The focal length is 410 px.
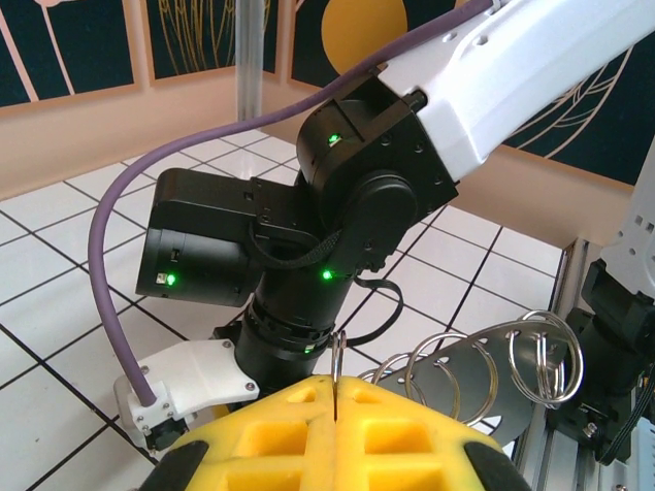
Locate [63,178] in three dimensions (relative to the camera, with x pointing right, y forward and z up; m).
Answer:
(-0.430, 0.657, 0.108)

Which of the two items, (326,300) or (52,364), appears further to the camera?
(52,364)

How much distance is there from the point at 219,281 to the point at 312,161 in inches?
3.10

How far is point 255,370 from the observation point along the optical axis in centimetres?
25.8

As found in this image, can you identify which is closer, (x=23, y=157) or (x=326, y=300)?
(x=326, y=300)

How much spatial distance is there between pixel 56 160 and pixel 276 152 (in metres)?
0.38

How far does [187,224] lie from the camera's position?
0.20m

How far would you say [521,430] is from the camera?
1.232 feet

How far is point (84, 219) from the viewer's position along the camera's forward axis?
55.9cm

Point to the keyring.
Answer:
(467,360)

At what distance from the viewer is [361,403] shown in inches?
3.05

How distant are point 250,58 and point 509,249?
25.75 inches

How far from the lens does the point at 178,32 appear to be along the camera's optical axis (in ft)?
2.42

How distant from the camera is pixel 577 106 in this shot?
2.023 ft

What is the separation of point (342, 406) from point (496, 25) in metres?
0.18

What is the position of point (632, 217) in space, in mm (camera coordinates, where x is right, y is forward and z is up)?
(248, 329, 23)

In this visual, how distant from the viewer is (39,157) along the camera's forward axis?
61.6 centimetres

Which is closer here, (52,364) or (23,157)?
(52,364)
